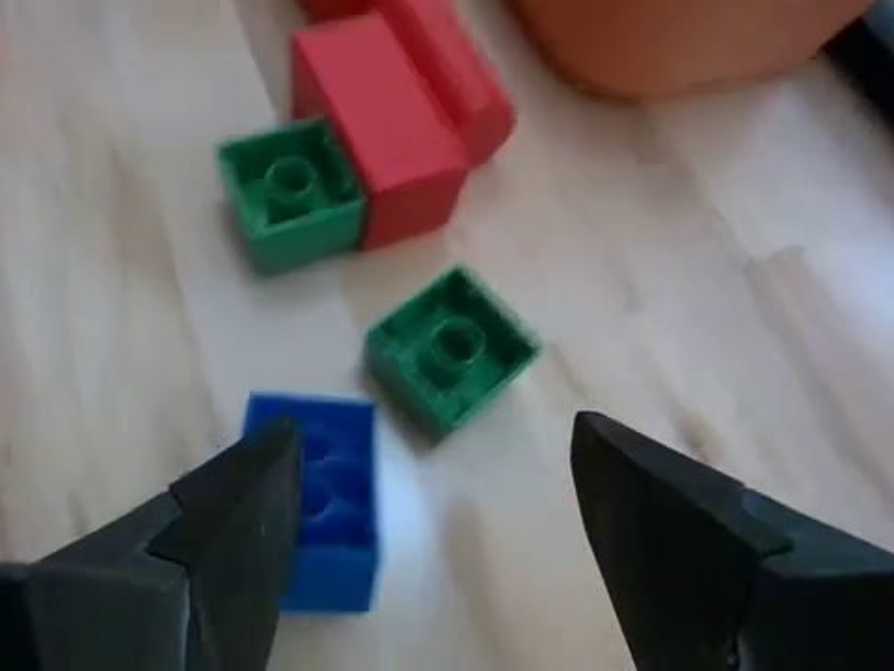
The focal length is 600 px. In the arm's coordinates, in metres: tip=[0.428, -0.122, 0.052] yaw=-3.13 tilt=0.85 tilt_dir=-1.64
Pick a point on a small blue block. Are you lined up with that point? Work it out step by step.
Small blue block: pixel (323, 502)
Where the gripper would land if it went straight down: (402, 504)
Offset right in the picture ≈ -0.020 m
Offset up in the picture ≈ -0.006 m
Picture right, in the arm's axes = (cos(yaw), sin(yaw)) = (cos(-3.13), sin(-3.13)) = (-1.000, -0.012)
Picture up, in the arm's axes = (-sin(yaw), cos(yaw)) = (0.012, -1.000)
Move = offset right × picture right + offset up × picture up = -0.020 × (-1.000, -0.012) + (-0.006) × (0.012, -1.000) = (0.020, 0.006) m
Goal = tip + move = (0.428, -0.122) + (0.020, 0.006) = (0.448, -0.116) m
Length of the move = √(0.020² + 0.006²) = 0.021 m
Lined up (within 0.02 m)? 0.021 ≥ 0.02, so no
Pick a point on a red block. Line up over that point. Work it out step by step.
Red block: pixel (373, 123)
Where the gripper would land if it went straight down: (402, 504)
Offset right in the picture ≈ -0.012 m
Offset up in the picture ≈ 0.095 m
Picture right, in the arm's axes = (cos(yaw), sin(yaw)) = (cos(-3.13), sin(-3.13)) = (-1.000, -0.012)
Picture up, in the arm's axes = (-sin(yaw), cos(yaw)) = (0.012, -1.000)
Move = offset right × picture right + offset up × picture up = -0.012 × (-1.000, -0.012) + 0.095 × (0.012, -1.000) = (0.013, -0.095) m
Goal = tip + move = (0.428, -0.122) + (0.013, -0.095) = (0.441, -0.217) m
Length of the move = √(0.013² + (-0.095)²) = 0.096 m
Lined up already (within 0.02 m)? 0.096 ≥ 0.02, so no
